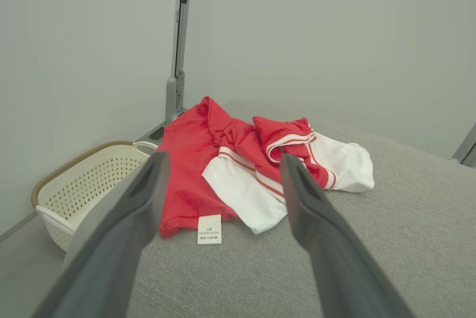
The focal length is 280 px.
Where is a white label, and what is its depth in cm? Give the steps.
Location: (209, 221)
Endpoints: (209, 215), (209, 244)
Span in the image = 244 - 215 = 29 px
Real span ≈ 3.0 cm
Distance = focal length · real span / span in the image = 280 · 3.0 / 29 = 29.0 cm
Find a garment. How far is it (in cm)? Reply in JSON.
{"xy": [224, 150], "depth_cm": 39.3}
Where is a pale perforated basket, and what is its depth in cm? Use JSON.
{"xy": [70, 190], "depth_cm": 67.2}
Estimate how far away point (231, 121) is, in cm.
46.9
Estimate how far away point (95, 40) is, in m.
0.622
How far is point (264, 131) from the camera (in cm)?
40.2
